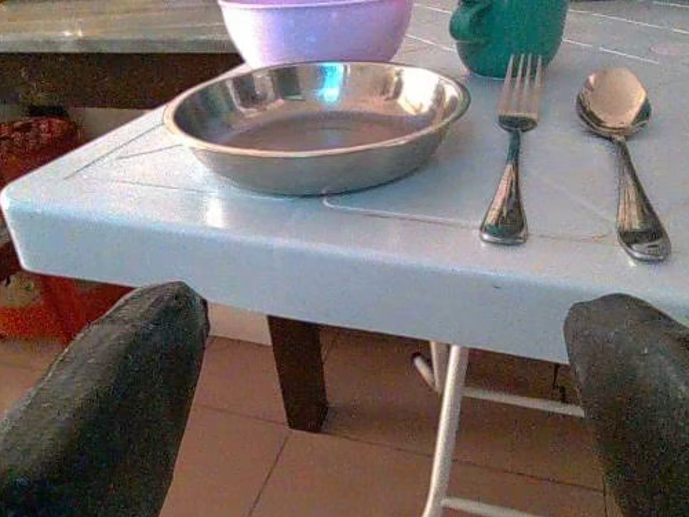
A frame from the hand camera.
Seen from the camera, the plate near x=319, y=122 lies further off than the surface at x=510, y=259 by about 13.3cm.
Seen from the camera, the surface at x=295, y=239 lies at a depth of 23.3cm.
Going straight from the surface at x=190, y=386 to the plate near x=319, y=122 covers 27.1cm.
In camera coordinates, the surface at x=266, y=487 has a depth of 94.8cm.
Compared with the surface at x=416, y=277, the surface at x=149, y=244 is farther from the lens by 4.3cm.
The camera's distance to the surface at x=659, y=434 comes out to 7.2cm.
